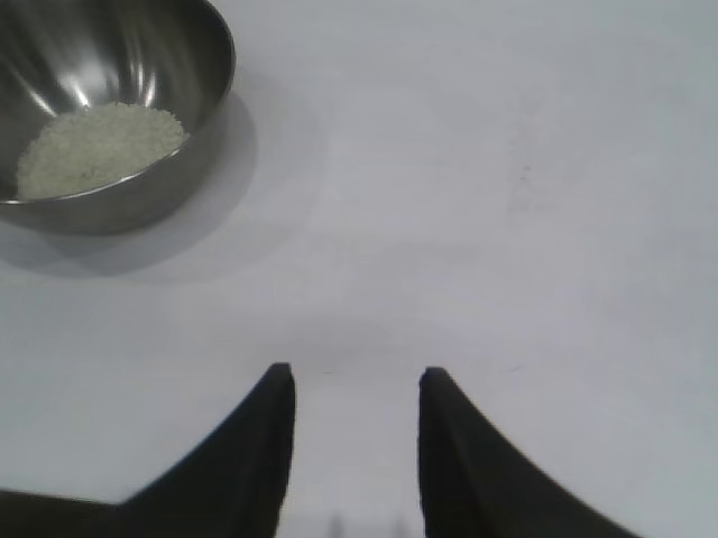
Q: Could you estimate how far pixel (x=475, y=184) is from the camera?
A: 36.2 cm
Q: Along the viewing direction, how far away is pixel (x=153, y=453)?
A: 27.9 cm
Q: how far apart pixel (x=393, y=48) and pixel (x=475, y=184)
A: 13.9 cm
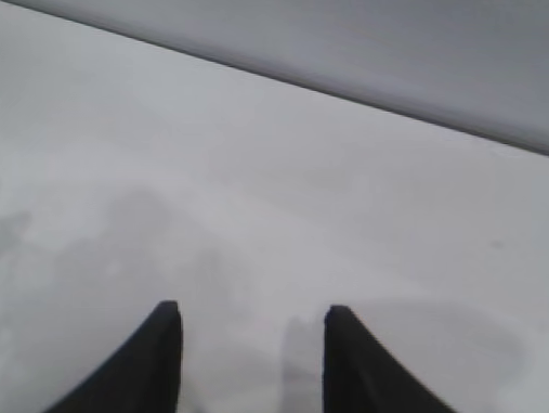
Q: Could you estimate how far pixel (x=43, y=67) is from the camera?
A: 37.4 cm
Q: Along the viewing direction, how far away is pixel (x=129, y=130)?
A: 32.9 cm
Q: how far apart pixel (x=129, y=130) and pixel (x=43, y=67)
A: 9.6 cm
